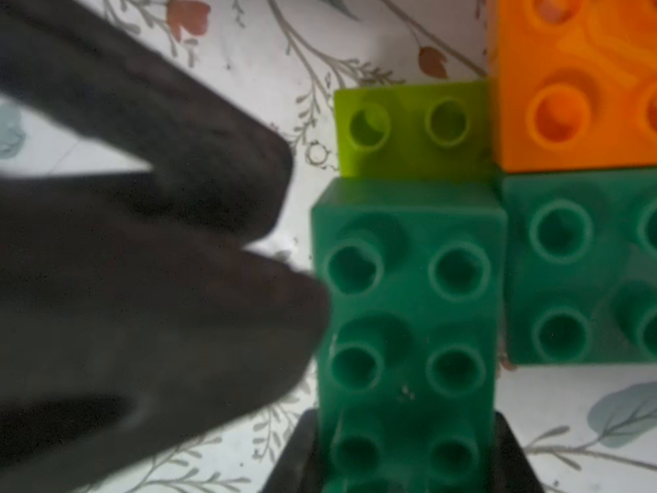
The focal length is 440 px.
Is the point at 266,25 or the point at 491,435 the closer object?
the point at 491,435

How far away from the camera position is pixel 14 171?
0.446 feet

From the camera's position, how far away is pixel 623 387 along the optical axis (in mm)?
109

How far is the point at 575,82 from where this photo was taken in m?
0.066

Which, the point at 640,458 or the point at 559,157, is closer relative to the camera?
the point at 559,157

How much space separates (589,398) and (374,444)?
0.068 metres

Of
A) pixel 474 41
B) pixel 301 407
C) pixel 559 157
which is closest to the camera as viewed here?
pixel 559 157

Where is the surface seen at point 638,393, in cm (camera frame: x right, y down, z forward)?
(8.2, 3.6, 10.9)

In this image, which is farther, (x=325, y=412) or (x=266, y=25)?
(x=266, y=25)

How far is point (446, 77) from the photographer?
0.100 meters

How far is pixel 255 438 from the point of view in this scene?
141 mm

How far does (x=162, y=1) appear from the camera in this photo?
4.44 inches

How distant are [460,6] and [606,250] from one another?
0.061 meters

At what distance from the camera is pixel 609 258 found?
7.2cm

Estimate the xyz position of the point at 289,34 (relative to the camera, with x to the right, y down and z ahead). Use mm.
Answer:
(-9, -49, 107)

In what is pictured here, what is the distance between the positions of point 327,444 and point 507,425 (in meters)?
0.036

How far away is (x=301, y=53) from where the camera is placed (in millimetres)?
107

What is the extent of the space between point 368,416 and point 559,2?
0.247ft

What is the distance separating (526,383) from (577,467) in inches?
1.08

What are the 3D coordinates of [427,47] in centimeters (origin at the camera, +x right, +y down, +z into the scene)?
(2.4, -4.5, 9.9)

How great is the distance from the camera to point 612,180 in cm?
6.8

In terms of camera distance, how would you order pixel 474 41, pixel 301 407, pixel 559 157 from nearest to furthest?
pixel 559 157
pixel 474 41
pixel 301 407
